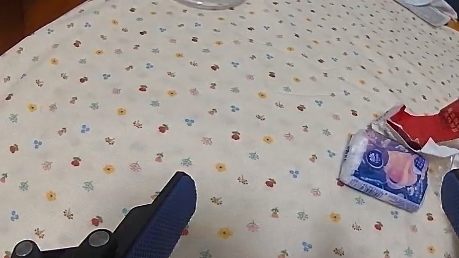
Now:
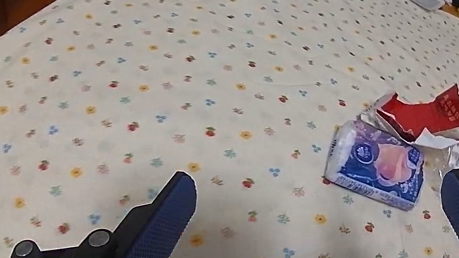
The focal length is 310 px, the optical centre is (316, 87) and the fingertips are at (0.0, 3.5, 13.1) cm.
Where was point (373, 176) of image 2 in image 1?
[383, 179]
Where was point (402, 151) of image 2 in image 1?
[409, 158]
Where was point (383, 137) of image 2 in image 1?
[392, 144]
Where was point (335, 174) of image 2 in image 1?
[349, 177]
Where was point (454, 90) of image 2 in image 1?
[457, 103]
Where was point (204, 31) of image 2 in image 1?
[226, 41]
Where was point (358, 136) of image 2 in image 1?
[369, 143]
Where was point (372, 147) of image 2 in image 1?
[382, 153]
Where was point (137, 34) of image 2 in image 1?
[163, 42]
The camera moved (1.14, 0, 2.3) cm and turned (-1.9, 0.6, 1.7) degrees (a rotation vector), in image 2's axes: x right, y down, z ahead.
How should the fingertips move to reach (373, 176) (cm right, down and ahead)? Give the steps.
Same point in image 1: (383, 179)
Lens distortion: too large to triangulate
Estimated depth ~ 21.1 cm
Right of the camera ~ 4.0 cm
Down from the camera ~ 6.3 cm
From the fingertips = (right, down, depth) - fingertips = (4.0, 6.3, 21.1) - (0.0, 3.5, 13.1) = (4.0, 2.8, 8.0) cm
Would the fingertips close on that exact spot? no
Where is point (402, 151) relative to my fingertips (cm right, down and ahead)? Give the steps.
Same point in image 1: (409, 158)
Lens distortion: small
With the camera's turn undone = (409, 158) rotated by (1.9, -0.6, -1.7) degrees = (407, 144)
Disparity in y = 144 - 151 = -7 px, too small to triangulate
Estimated depth ~ 23.7 cm
Right of the camera ~ 6.8 cm
Down from the camera ~ 5.1 cm
From the fingertips = (right, down, depth) - fingertips = (6.8, 5.1, 23.7) - (0.0, 3.5, 13.1) = (6.8, 1.6, 10.6) cm
Would the fingertips close on that exact spot? no
